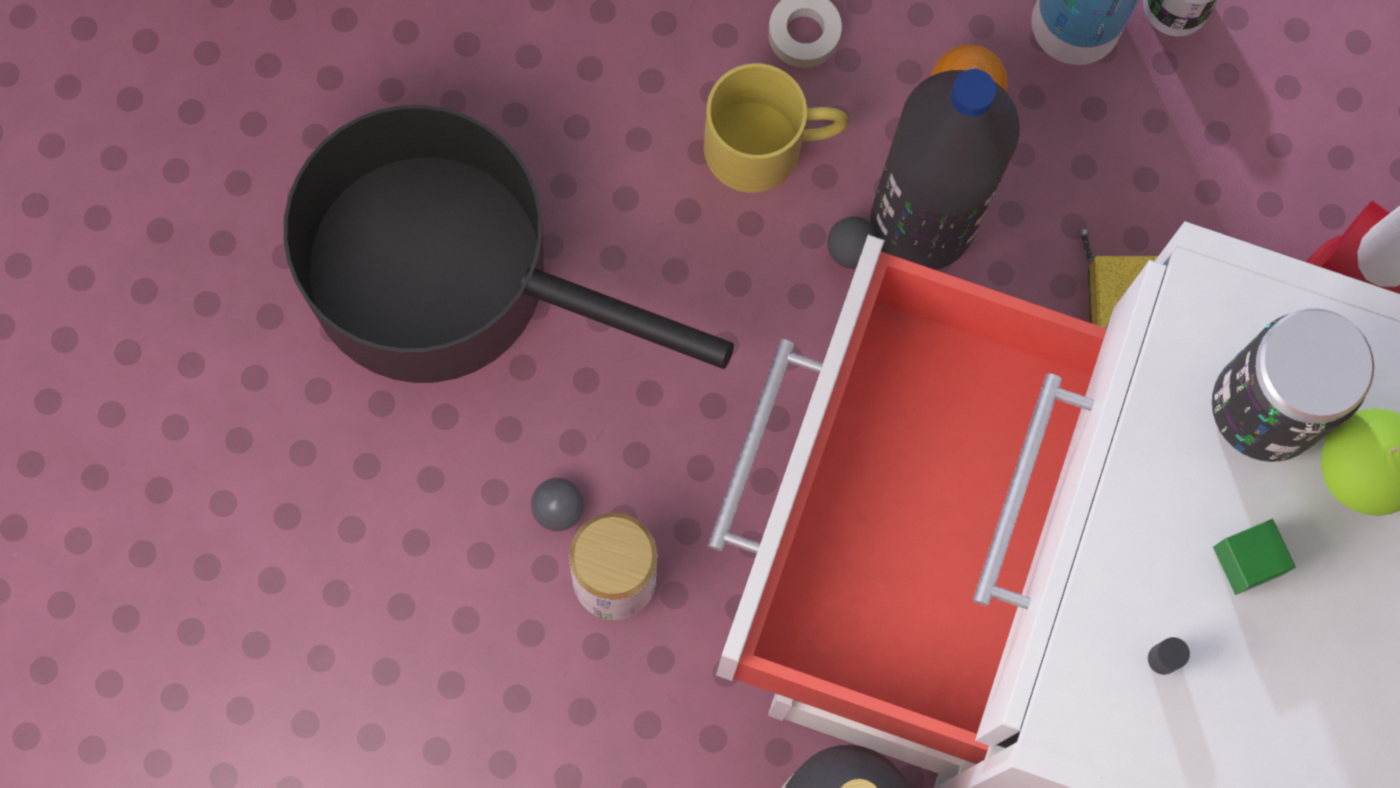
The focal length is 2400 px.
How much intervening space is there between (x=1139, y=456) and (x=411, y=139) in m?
0.719

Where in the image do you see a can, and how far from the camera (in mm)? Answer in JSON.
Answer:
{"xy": [613, 566], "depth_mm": 1792}

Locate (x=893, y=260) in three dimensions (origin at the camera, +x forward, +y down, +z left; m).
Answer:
(1.710, -0.095, -0.138)

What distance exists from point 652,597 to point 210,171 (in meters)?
0.508

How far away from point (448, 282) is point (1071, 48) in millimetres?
550

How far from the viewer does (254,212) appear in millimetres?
1974

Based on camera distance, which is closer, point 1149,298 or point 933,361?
point 1149,298

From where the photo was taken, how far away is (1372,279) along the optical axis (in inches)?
72.94

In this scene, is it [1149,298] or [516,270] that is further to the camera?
[516,270]

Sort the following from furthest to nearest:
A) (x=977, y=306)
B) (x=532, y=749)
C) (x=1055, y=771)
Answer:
(x=532, y=749), (x=977, y=306), (x=1055, y=771)

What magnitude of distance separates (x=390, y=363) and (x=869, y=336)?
37.9cm

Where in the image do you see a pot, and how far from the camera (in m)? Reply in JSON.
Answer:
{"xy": [436, 249], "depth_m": 1.966}

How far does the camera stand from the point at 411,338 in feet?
6.394

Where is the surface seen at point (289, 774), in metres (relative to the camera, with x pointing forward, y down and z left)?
(1.872, 0.297, 0.320)

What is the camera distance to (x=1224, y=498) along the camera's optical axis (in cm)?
149.0

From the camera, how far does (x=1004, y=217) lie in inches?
78.32

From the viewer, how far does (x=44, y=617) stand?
1.894 metres

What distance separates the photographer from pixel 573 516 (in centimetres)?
188.9

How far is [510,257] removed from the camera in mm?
1966
